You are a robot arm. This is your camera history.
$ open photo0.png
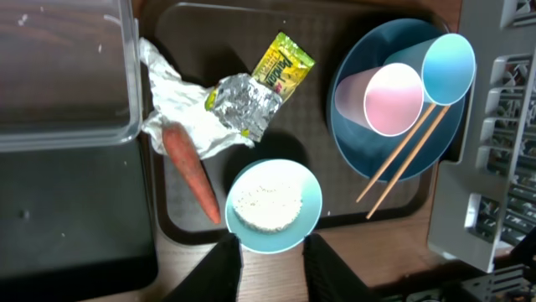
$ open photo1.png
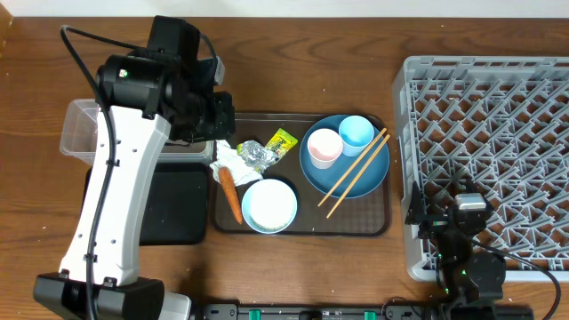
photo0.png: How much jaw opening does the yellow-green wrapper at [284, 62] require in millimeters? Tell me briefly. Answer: Around 56 millimetres, I'd say.
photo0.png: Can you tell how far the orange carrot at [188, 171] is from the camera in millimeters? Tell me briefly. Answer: Somewhere near 304 millimetres.
